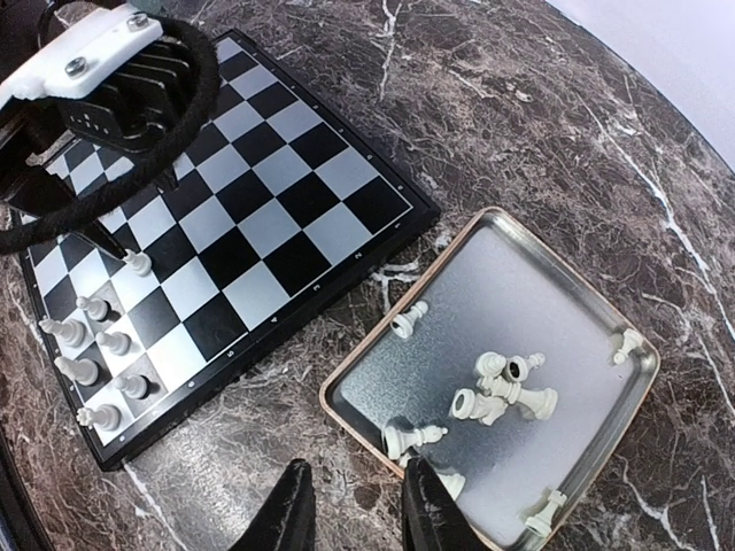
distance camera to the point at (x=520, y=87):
0.303 m
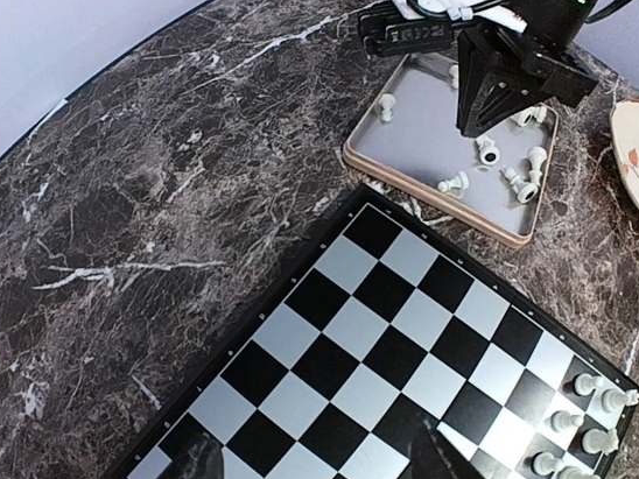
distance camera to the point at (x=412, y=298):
0.260 m
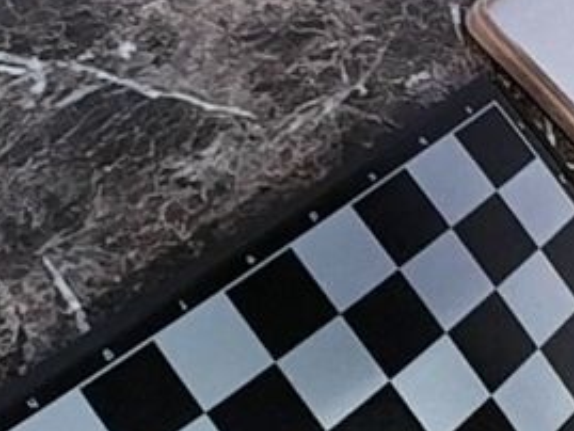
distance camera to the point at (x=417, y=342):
0.278 m
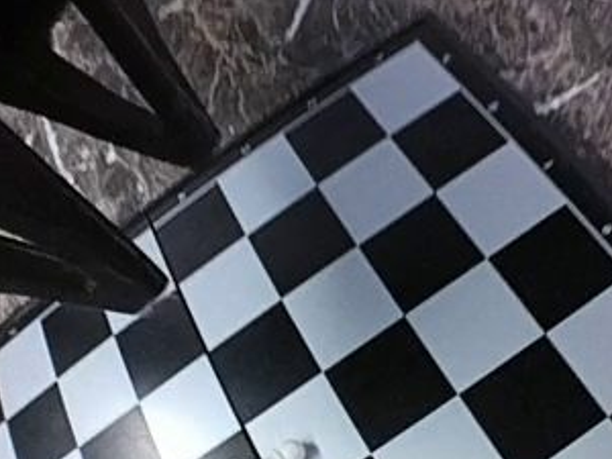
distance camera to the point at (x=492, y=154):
0.232 m
